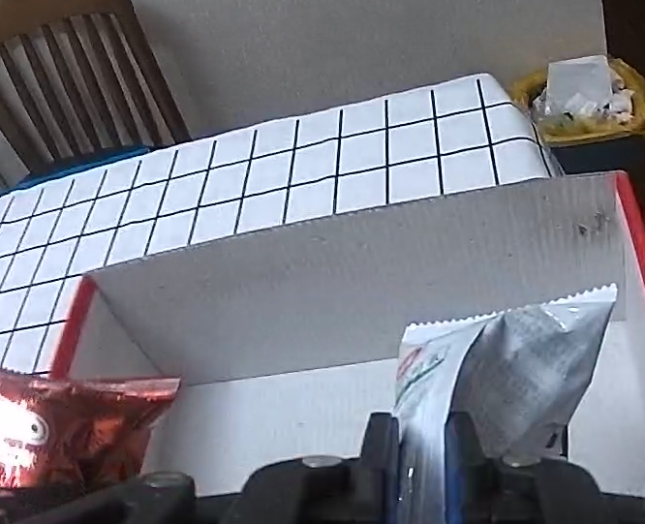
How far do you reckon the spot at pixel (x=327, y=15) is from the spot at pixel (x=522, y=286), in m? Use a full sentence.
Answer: The estimated distance from the spot at pixel (x=522, y=286) to the spot at pixel (x=327, y=15) is 0.97 meters.
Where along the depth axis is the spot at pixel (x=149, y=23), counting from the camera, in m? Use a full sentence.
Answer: Along the camera's viewing axis, the spot at pixel (x=149, y=23) is 1.20 meters out.
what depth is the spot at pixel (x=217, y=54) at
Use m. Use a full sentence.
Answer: In camera coordinates, the spot at pixel (x=217, y=54) has a depth of 1.25 meters.
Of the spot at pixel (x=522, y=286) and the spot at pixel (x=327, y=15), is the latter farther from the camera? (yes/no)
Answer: Yes.
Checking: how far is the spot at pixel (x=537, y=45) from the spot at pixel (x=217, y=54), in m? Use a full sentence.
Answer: Taking depth into account, the spot at pixel (x=537, y=45) and the spot at pixel (x=217, y=54) are 0.58 meters apart.
